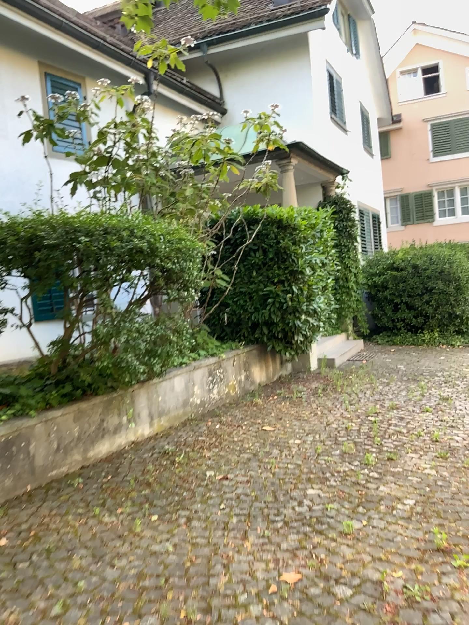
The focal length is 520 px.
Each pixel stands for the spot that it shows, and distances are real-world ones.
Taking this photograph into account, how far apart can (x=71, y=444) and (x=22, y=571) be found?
156cm

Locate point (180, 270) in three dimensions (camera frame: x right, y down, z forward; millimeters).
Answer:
(-448, -295, 4441)

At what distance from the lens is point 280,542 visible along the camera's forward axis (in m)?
2.73

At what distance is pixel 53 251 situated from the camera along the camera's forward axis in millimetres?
3707

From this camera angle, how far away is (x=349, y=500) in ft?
10.7

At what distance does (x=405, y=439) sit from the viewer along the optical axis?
4.42 m

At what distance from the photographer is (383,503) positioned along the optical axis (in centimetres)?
320

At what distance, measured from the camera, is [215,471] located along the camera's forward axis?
3.84 meters

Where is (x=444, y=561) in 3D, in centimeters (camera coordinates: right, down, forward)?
(101, 122, 249)

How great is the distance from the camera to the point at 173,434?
4.78 meters

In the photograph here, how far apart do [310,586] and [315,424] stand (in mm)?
2651

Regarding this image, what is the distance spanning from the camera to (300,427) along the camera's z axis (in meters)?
4.89

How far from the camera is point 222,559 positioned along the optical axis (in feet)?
8.44

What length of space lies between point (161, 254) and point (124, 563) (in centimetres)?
231

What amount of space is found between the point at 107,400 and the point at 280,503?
1.85m

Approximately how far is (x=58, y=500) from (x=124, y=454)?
97 centimetres

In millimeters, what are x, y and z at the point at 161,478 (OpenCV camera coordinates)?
(-514, 1231, 3719)
